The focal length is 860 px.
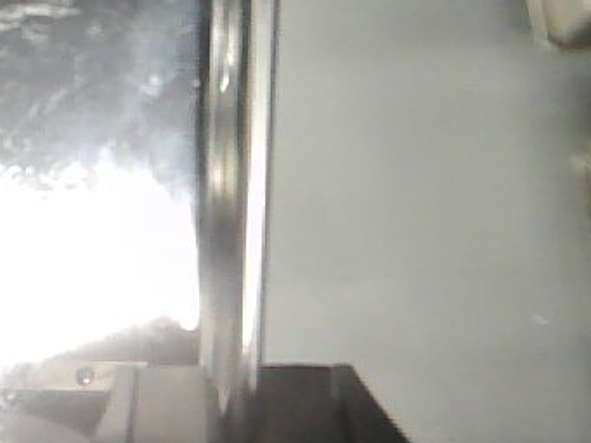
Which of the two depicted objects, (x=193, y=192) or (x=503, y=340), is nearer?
(x=193, y=192)

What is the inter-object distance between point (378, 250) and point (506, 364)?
0.645ft

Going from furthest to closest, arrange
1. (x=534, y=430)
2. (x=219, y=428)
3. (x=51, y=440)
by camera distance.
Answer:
(x=534, y=430) → (x=51, y=440) → (x=219, y=428)

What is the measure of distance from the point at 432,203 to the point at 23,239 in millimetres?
858

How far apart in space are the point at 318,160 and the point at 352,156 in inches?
1.63

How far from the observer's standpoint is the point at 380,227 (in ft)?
3.369

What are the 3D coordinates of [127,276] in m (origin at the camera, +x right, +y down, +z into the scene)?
(-0.041, 0.013, 0.207)

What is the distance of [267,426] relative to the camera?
0.330 feet

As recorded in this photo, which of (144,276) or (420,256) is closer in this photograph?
(144,276)

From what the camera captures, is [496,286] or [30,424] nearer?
[30,424]

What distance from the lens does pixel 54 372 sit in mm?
203

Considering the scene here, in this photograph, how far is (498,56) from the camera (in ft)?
3.454

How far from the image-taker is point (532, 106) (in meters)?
1.051

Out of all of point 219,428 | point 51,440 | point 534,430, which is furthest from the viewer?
point 534,430

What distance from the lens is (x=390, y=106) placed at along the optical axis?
1.037 metres

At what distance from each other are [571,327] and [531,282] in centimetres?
7.1

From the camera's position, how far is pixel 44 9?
211mm

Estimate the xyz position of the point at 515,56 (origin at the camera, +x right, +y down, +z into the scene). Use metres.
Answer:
(0.264, -0.201, 1.055)

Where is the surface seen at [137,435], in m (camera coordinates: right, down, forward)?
(-0.018, 0.024, 0.098)

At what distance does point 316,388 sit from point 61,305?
11.3 cm

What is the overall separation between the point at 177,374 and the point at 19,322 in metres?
0.103

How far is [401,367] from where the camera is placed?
1.020 m

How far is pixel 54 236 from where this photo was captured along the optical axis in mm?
205
